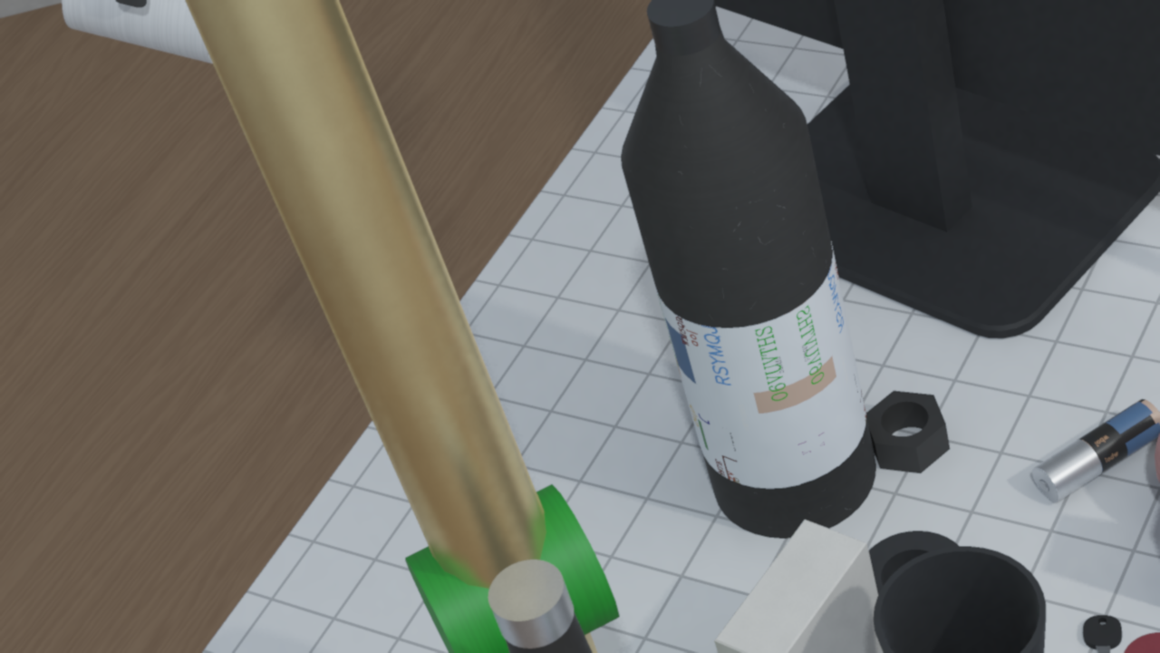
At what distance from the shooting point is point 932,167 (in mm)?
1213

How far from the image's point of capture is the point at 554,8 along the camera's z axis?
299.8cm

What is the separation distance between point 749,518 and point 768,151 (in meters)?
0.237

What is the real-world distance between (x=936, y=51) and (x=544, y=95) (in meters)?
1.715

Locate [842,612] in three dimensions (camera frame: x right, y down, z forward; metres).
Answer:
(0.123, 0.134, 1.009)

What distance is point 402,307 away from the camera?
82.3 centimetres

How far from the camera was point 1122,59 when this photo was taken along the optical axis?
1.092m

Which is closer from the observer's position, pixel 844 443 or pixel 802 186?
pixel 802 186

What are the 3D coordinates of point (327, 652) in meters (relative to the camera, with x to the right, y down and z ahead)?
(-0.133, 0.172, 1.137)

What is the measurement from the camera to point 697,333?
102.9 cm

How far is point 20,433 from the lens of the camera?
2612mm

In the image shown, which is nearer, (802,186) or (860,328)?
(802,186)

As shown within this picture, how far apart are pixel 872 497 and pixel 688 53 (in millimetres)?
298

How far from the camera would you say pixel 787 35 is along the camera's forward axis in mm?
1430

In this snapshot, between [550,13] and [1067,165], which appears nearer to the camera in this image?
[1067,165]

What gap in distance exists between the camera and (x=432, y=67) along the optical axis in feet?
9.724

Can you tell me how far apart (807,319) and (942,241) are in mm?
241
